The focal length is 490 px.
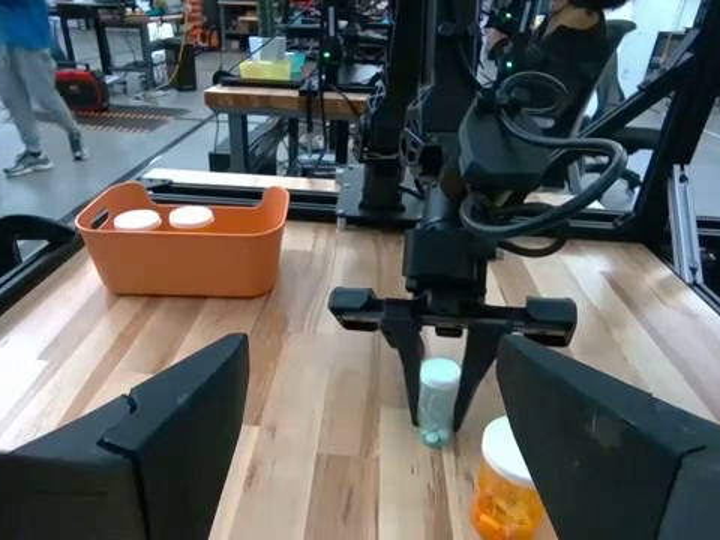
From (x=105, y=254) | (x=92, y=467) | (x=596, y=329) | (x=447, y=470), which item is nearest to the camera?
(x=92, y=467)

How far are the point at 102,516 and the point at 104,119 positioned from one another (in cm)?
514.0

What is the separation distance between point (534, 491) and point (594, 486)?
0.675ft

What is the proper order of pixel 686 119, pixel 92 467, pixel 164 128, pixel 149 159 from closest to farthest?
pixel 92 467 → pixel 686 119 → pixel 149 159 → pixel 164 128

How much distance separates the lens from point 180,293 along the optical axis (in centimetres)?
48.3

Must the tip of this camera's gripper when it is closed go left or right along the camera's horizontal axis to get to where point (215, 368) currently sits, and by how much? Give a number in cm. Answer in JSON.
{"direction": "left", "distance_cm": 3.1}

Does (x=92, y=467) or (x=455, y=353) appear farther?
(x=455, y=353)

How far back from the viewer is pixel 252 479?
310mm

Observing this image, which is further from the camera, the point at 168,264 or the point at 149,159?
the point at 149,159

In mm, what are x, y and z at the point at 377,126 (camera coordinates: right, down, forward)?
(20, -177, 605)

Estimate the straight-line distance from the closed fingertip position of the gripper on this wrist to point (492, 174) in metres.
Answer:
0.223

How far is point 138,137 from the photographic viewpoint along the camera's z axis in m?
3.899

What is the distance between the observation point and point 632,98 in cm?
59.0

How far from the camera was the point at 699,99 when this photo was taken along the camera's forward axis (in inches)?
22.84

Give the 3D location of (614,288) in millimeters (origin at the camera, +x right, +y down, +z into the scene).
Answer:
(285, 21, 557)

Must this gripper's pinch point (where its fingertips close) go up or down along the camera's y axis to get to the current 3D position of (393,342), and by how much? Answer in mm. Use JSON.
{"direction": "down", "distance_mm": 31}

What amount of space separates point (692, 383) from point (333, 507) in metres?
0.327

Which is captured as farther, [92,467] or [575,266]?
[575,266]

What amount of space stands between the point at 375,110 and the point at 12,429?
485 mm

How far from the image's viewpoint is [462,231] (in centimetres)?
33.6

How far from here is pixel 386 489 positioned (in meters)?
0.311

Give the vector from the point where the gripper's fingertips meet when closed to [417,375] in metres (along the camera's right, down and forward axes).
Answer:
(0.035, 0.054, 0.235)

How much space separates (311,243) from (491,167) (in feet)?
1.130

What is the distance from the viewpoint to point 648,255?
635mm

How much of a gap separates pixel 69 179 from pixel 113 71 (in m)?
2.429

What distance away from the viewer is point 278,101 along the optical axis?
62.06 inches

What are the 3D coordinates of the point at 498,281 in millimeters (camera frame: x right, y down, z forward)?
(157, 13, 560)
